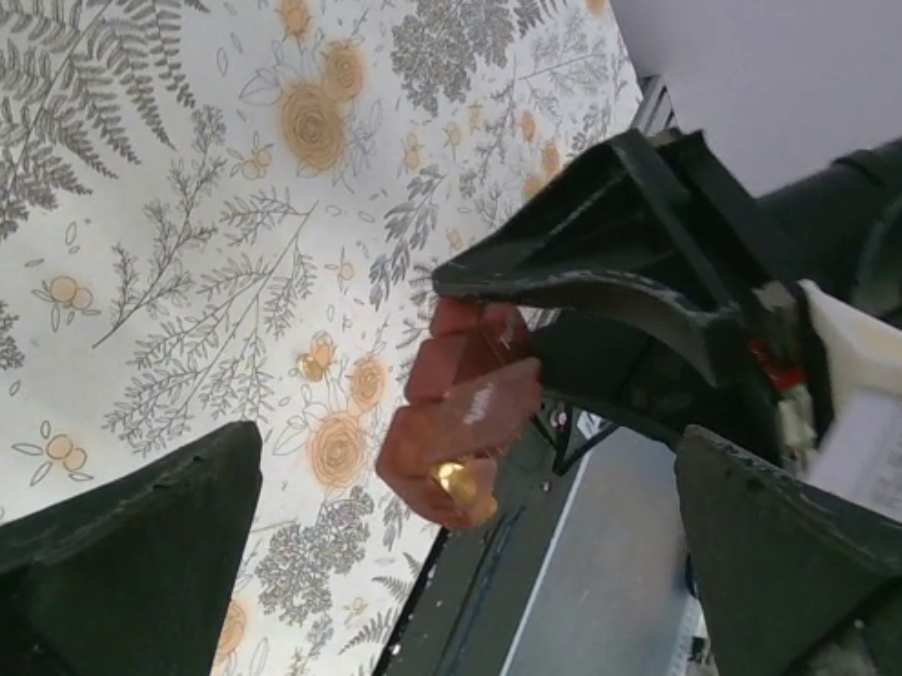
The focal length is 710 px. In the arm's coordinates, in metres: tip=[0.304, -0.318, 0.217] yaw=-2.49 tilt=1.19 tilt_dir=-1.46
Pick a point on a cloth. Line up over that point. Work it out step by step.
Cloth: pixel (195, 133)
Spot straight below the gripper: (50, 408)
Gap right in the image: about 0.054 m
Gap up in the image: about 0.121 m
Image right, in the arm's axes = (cos(yaw), sin(yaw)) = (cos(-2.49), sin(-2.49)) = (-0.795, -0.606)
Image up, in the arm's axes = (-sin(yaw), cos(yaw)) = (0.606, -0.795)
Move = gap right * image right + gap up * image up = 0.054 * (-0.795, -0.606) + 0.121 * (0.606, -0.795) = (0.030, -0.129) m
Target = tip + move = (0.304, -0.318) + (0.030, -0.129) = (0.334, -0.447) m
Distance to move = sqrt(0.030^2 + (-0.129)^2) = 0.132 m
Already lined up (within 0.02 m)? 0.132 >= 0.02, so no
